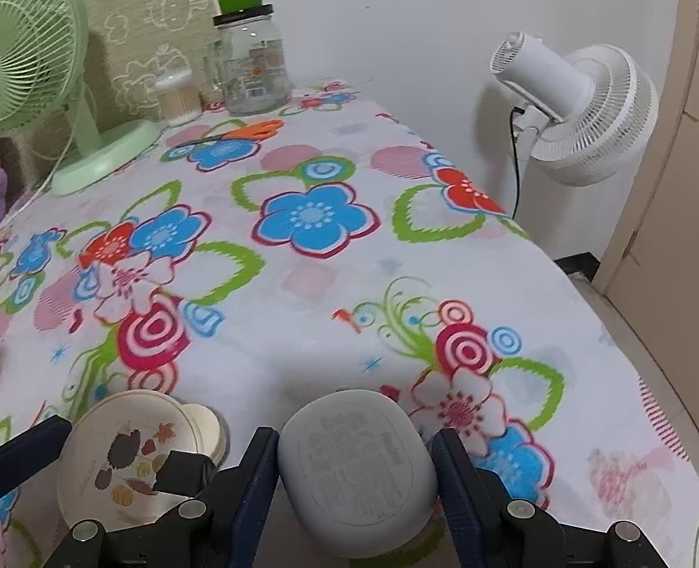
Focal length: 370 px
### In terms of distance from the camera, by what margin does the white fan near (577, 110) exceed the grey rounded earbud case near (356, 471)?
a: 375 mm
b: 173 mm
a: 375 mm

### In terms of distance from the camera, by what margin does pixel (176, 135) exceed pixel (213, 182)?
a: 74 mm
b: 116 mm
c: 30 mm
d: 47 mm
b: 116 mm

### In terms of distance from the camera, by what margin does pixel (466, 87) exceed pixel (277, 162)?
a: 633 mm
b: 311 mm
b: 311 mm

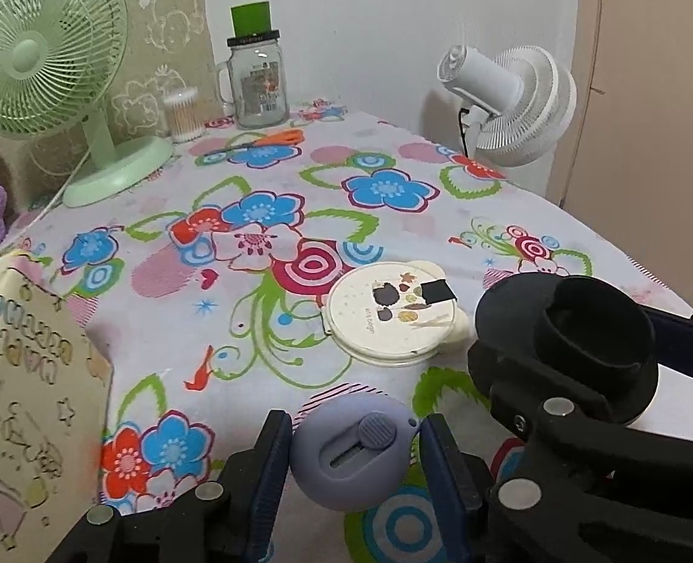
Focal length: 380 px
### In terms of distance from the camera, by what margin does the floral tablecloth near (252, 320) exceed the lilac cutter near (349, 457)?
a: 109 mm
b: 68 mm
a: 109 mm

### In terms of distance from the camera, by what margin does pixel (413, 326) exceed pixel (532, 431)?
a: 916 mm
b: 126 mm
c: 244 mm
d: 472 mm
b: 126 mm

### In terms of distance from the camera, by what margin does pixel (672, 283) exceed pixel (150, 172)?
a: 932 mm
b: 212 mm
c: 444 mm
c: 444 mm

